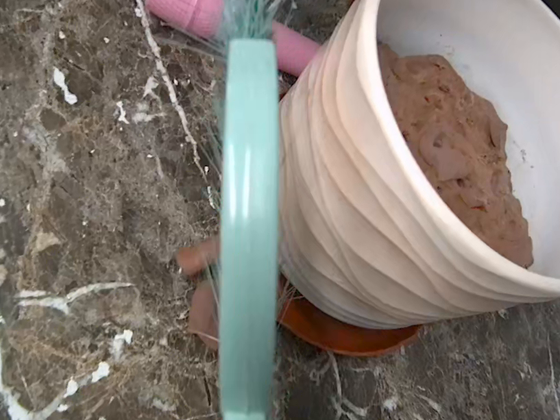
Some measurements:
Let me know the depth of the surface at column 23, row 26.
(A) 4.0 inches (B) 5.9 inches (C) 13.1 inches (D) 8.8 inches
(C) 13.1 inches
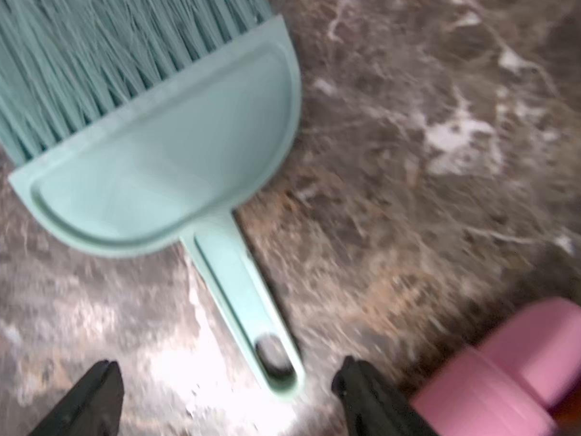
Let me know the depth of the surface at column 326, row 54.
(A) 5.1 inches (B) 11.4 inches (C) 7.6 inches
(A) 5.1 inches
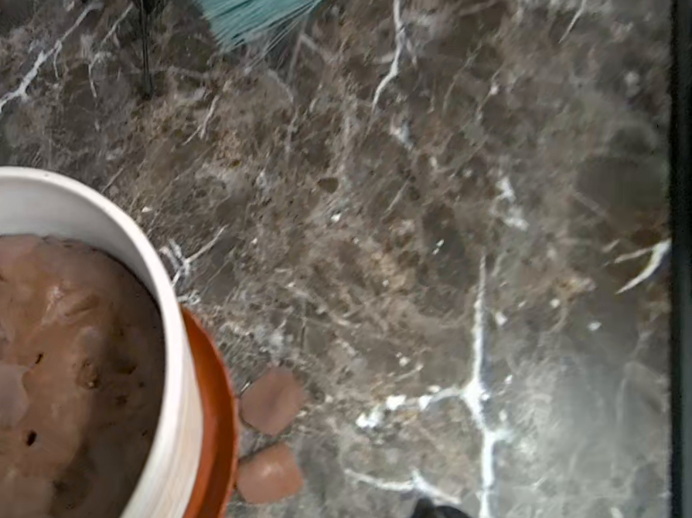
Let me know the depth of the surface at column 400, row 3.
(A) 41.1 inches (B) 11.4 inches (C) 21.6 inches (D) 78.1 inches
(C) 21.6 inches
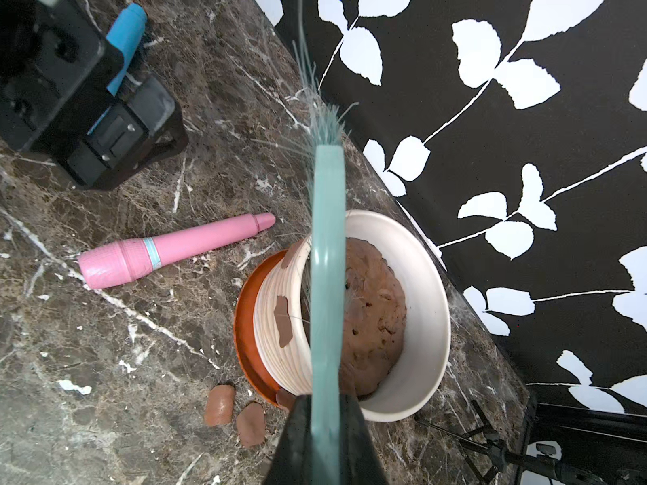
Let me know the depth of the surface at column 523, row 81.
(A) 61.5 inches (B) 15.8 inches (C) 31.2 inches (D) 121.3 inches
(B) 15.8 inches
